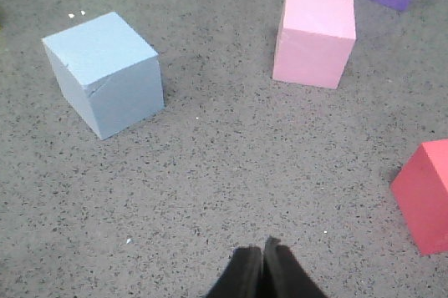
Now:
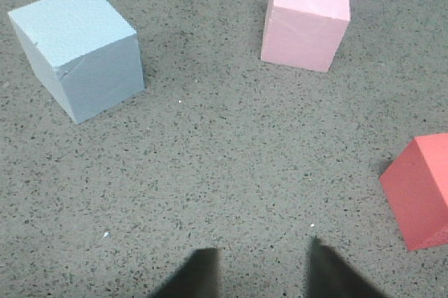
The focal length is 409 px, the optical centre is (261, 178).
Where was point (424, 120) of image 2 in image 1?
[432, 131]
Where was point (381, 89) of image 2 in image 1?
[389, 103]
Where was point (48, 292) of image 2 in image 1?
[75, 295]
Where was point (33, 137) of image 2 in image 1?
[61, 152]
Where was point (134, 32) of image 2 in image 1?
[155, 54]
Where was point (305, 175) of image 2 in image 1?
[317, 184]
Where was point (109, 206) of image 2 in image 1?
[132, 215]
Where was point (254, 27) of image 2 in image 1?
[266, 49]
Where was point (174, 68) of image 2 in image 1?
[191, 88]
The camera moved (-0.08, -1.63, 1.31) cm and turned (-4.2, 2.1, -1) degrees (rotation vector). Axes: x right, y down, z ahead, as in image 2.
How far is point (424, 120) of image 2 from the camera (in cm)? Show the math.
Same point in image 1: (432, 131)
Lens distortion: small
With the camera's turn undone = (432, 131) rotated by (4.2, -2.1, 1) degrees = (417, 104)
Shift in y = 104 - 120 = -16 px
Pixels from centre = 104 - 178 = -74 px
Depth = (focal length · move down - pixels from centre · move ahead) / shift = (409 · (-1.63) - (-74) · 1.31) / (-16) = (-666.67 - (-96.94)) / (-16) = -569.73 / (-16) = 35.6 cm
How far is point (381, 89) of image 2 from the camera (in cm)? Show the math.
Same point in image 1: (389, 103)
Lens distortion: small
With the camera's turn undone = (389, 103) rotated by (4.2, -2.1, 1) degrees = (376, 75)
Shift in y = 75 - 89 = -14 px
Pixels from centre = 75 - 178 = -103 px
Depth = (focal length · move down - pixels from centre · move ahead) / shift = (409 · (-1.63) - (-103) · 1.31) / (-14) = (-666.67 - (-134.93)) / (-14) = -531.74 / (-14) = 38.0 cm
